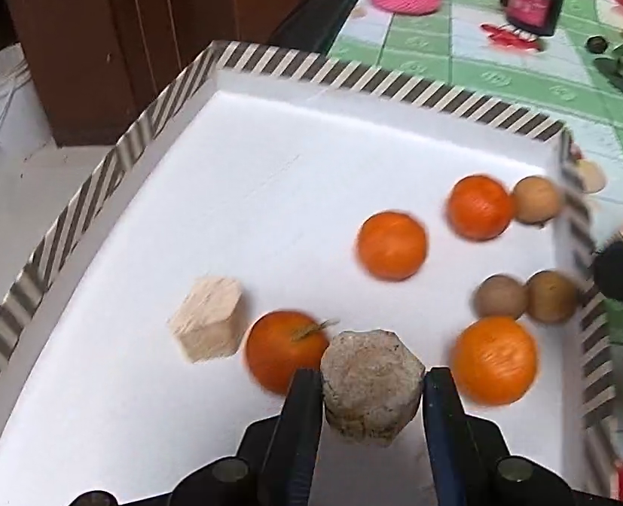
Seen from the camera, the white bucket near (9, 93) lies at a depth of 136.8 centimeters.
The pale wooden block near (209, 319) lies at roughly 16.9 centimeters from the camera.
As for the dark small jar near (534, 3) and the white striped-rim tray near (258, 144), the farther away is the dark small jar.
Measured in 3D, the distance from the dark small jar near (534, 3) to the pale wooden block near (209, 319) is 43.7 centimeters.
